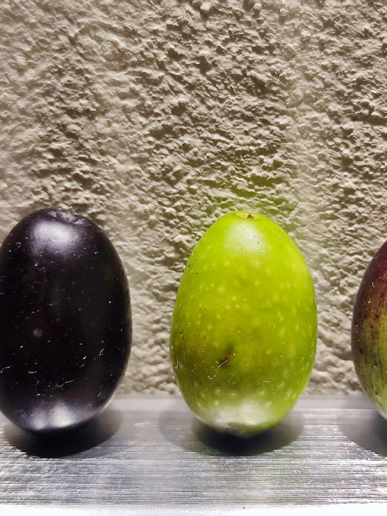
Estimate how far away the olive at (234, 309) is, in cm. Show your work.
Opposite edges: (255, 213), (233, 434)
True span ~ 2.4 cm
Apparent span = sqrt((255 - 233)**2 + (434 - 213)**2) = 222 px
Focal length ~ 460 px
Distance from the camera = focal length * true span / apparent span = 460 * 2.4 / 222 = 5.0 cm
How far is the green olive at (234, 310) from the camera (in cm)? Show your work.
Opposite edges: (258, 214), (231, 433)
True span ~ 2.4 cm
Apparent span = sqrt((258 - 231)**2 + (433 - 214)**2) = 221 px
Distance from the camera = focal length * true span / apparent span = 460 * 2.4 / 221 = 5.0 cm
